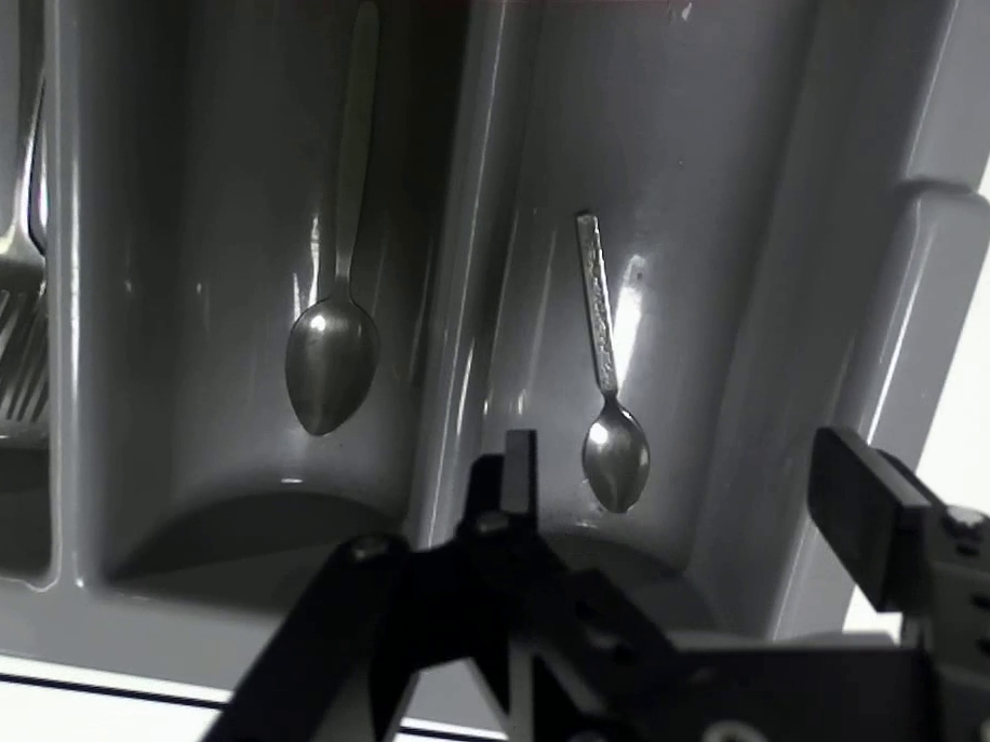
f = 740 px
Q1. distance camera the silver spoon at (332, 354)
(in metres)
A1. Maybe 0.310 meters.

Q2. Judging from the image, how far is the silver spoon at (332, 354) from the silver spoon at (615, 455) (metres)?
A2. ~0.128 meters

